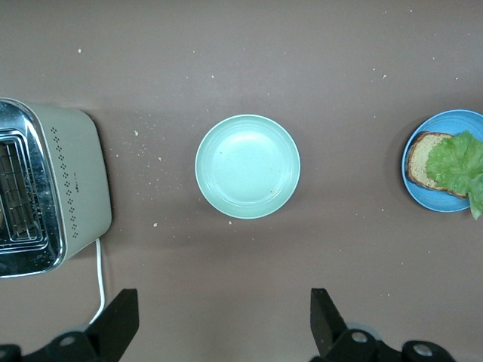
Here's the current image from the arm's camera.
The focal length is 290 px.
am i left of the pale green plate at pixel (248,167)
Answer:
Yes.
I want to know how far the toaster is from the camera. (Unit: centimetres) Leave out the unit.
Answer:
45.0
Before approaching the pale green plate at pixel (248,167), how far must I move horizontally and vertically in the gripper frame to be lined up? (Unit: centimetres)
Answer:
1.8 right and 6.0 up
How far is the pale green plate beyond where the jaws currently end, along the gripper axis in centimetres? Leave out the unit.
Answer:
41.1
